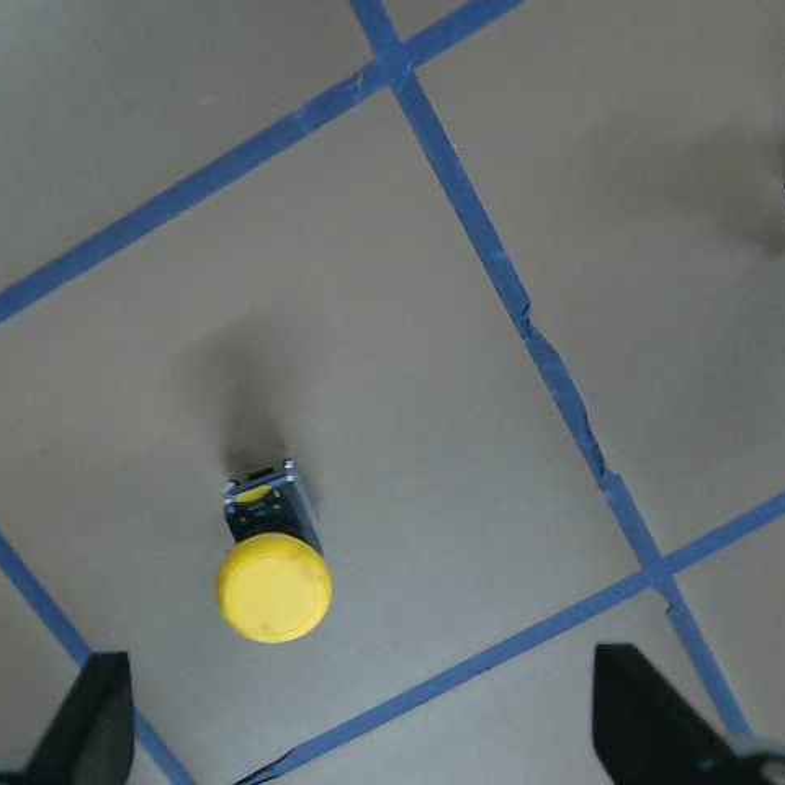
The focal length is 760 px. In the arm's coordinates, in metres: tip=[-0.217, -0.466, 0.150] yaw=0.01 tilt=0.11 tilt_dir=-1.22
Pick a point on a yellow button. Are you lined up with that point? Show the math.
Yellow button: pixel (273, 579)
Spot straight below the gripper: (315, 450)
Error right in the picture ≈ -0.018 m
Error up in the picture ≈ -0.021 m
Picture right, in the arm's axes = (cos(yaw), sin(yaw)) = (cos(0.01), sin(0.01)) = (1.000, 0.010)
Picture up, in the arm's axes = (-sin(yaw), cos(yaw)) = (-0.010, 1.000)
Move = error right * picture right + error up * picture up = -0.018 * (1.000, 0.010) + (-0.021) * (-0.010, 1.000) = (-0.018, -0.021) m
New position = tip + move = (-0.217, -0.466) + (-0.018, -0.021) = (-0.235, -0.487) m
Distance to move = sqrt((-0.018)^2 + (-0.021)^2) = 0.028 m
Lined up (within 0.02 m)? 0.028 >= 0.02, so no
